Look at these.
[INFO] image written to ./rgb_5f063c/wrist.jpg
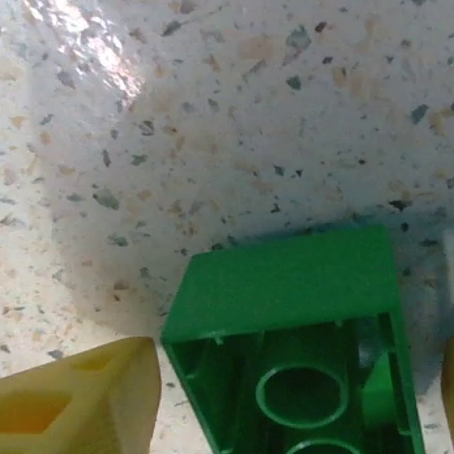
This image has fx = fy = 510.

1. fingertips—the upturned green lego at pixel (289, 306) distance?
2.9 centimetres
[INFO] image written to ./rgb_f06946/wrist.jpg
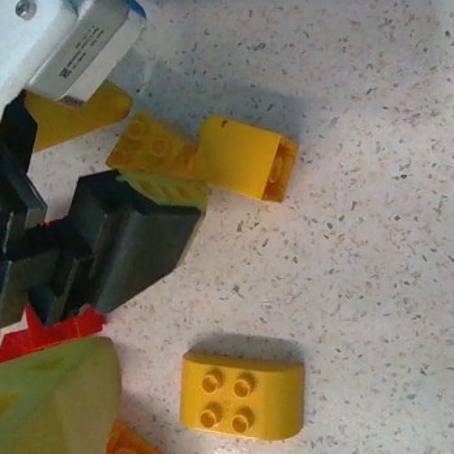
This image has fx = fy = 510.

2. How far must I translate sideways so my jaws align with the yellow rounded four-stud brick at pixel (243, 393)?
left 2.5 centimetres
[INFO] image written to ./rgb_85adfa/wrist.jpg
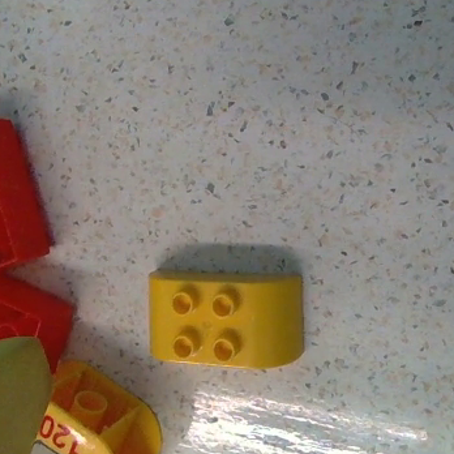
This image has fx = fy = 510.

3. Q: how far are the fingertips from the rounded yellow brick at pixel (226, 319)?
9.8 centimetres
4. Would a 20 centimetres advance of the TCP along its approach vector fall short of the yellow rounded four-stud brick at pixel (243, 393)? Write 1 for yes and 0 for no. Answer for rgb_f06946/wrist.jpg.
0
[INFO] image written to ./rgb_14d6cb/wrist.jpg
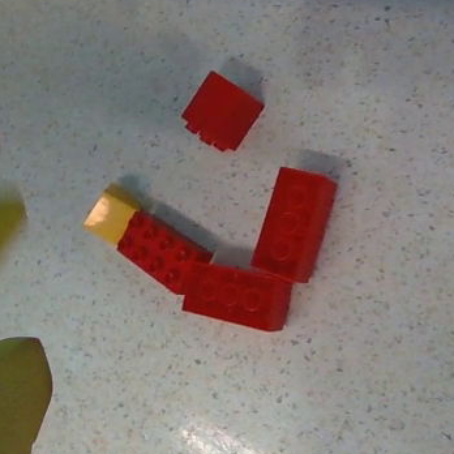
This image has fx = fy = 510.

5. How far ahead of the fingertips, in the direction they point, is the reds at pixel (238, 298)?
17.4 centimetres
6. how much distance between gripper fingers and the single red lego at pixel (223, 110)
25.4 centimetres
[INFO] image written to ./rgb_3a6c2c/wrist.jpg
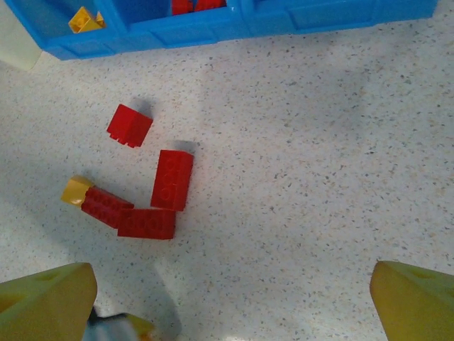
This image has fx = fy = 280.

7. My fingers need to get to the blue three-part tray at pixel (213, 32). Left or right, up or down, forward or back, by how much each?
left 1.7 centimetres / up 7.6 centimetres / forward 25.2 centimetres
